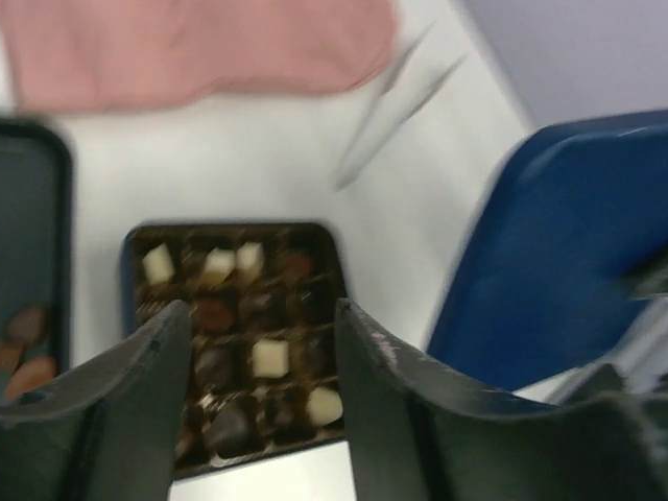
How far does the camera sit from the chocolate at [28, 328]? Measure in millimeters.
It's 321 mm away.
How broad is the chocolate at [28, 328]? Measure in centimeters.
I'd put it at 3.0 cm.
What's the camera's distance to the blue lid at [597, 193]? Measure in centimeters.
19.6 cm from the camera.
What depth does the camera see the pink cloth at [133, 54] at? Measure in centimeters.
It's about 40.7 cm away.
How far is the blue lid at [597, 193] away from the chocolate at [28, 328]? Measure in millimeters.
348 mm
